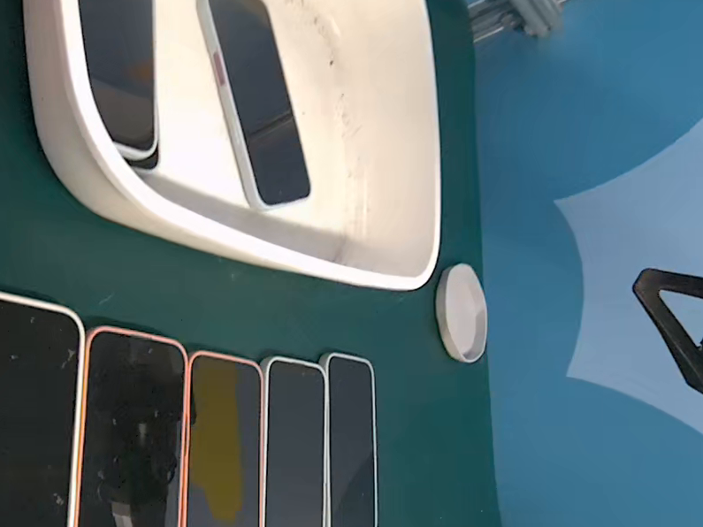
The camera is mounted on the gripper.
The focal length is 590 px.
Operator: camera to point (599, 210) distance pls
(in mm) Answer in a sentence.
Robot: Seen from the camera, point (599, 210) lies at a depth of 780 mm.
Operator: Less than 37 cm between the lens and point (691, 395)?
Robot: no
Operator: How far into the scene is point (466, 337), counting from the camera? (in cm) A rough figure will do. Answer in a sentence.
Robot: The depth of point (466, 337) is 71 cm.
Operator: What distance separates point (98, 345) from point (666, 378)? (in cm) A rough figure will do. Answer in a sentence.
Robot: The direct distance between point (98, 345) and point (666, 378) works out to 64 cm.
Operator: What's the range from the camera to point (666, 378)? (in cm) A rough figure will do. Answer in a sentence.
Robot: Point (666, 378) appears at a camera distance of 72 cm.
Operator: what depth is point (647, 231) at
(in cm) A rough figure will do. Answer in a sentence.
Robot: Seen from the camera, point (647, 231) lies at a depth of 75 cm.
